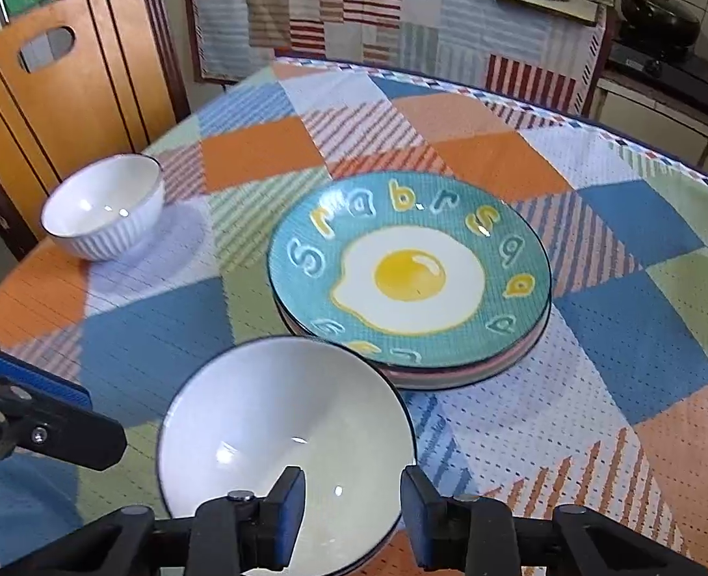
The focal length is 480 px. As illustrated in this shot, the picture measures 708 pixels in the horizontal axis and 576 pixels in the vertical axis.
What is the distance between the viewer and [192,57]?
5.359ft

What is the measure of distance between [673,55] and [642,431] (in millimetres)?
1358

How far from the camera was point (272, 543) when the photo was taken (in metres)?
0.092

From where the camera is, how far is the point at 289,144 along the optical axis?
53.1 centimetres

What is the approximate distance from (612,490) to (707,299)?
24.1 centimetres

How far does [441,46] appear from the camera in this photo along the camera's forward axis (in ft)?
4.145

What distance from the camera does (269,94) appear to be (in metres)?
0.627

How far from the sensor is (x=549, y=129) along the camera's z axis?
56.7 cm

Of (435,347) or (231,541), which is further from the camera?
(435,347)

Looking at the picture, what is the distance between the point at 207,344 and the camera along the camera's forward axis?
0.346m

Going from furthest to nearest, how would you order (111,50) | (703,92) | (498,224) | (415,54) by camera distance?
(415,54) > (703,92) > (111,50) > (498,224)

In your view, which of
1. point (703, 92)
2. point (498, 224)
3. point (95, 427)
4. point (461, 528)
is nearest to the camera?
point (461, 528)

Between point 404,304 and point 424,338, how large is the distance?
3.3cm

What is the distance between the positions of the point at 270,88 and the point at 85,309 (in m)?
0.419

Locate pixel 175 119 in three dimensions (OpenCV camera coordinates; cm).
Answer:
(-29.7, -29.6, 75.5)

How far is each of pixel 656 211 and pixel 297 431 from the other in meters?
0.463

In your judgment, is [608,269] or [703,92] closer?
[608,269]

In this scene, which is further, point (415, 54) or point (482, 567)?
point (415, 54)

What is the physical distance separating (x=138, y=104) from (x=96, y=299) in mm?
458

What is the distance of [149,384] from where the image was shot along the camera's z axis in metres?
0.322

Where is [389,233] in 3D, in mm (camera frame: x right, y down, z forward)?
(28, -44, 387)

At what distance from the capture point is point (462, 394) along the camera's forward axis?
314 millimetres

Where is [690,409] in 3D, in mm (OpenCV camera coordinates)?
(258, 80, 297)
